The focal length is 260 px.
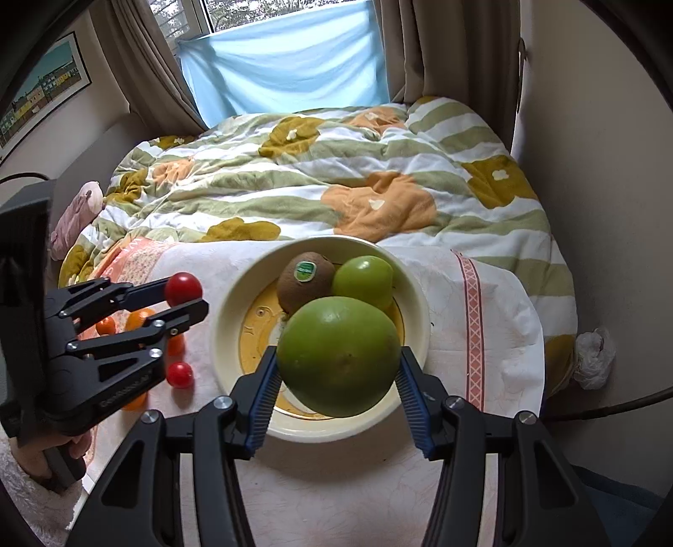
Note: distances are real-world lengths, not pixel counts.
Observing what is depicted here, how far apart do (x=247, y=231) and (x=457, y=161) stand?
2.047 feet

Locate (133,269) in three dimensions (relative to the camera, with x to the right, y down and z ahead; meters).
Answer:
(-0.363, -0.032, 0.354)

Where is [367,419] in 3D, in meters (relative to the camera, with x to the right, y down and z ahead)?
(0.022, 0.095, 0.167)

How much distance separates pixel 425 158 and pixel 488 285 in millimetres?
511

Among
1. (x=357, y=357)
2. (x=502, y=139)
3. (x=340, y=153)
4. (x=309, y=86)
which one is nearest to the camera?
(x=357, y=357)

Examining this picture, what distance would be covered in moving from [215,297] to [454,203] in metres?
0.534

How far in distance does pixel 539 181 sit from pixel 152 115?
2052 millimetres

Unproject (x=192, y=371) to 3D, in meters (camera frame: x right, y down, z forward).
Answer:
(-0.152, 0.087, 0.229)

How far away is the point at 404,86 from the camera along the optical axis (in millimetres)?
815

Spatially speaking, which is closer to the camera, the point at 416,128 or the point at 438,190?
the point at 438,190

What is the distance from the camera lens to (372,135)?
731mm

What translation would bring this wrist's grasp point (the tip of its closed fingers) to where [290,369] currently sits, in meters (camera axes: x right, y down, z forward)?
(-0.018, -0.007, -0.041)

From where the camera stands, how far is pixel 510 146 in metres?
0.894

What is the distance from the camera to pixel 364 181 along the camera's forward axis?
2.103 ft

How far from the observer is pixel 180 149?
1.006 meters

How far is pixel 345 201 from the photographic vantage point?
0.603 m

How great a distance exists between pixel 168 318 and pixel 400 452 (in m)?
0.199

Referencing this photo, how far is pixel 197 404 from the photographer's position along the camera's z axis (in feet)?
0.715

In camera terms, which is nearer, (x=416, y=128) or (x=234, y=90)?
(x=416, y=128)

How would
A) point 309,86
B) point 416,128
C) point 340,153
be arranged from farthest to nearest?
1. point 309,86
2. point 416,128
3. point 340,153

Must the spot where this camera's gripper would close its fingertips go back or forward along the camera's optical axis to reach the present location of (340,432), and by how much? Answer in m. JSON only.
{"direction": "forward", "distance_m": 0.033}

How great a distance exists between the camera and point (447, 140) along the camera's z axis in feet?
2.305

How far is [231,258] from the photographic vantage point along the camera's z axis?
321mm

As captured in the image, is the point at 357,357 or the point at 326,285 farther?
the point at 326,285

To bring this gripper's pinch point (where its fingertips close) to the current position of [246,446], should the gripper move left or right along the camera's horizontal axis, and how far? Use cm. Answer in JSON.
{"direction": "left", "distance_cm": 2.7}

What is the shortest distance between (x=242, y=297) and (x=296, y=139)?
0.719 metres

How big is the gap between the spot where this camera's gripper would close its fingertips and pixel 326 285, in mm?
113
